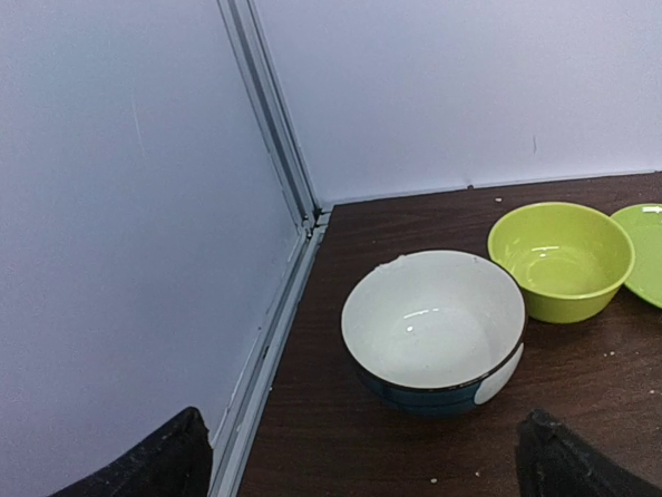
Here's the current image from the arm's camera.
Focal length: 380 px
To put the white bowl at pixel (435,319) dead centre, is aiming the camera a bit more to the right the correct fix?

yes

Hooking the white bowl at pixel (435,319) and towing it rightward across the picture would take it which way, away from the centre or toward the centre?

away from the centre

